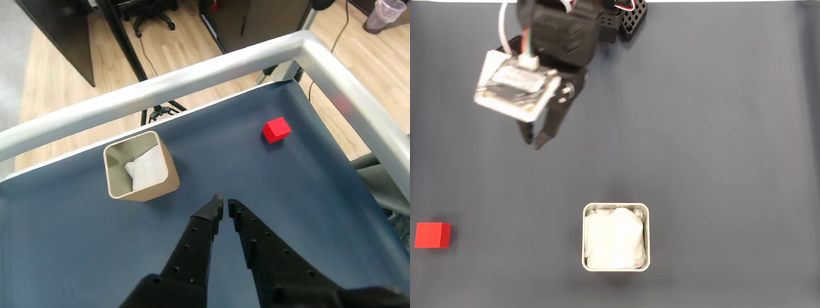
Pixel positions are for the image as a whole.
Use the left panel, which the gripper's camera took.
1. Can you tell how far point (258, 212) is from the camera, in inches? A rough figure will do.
11
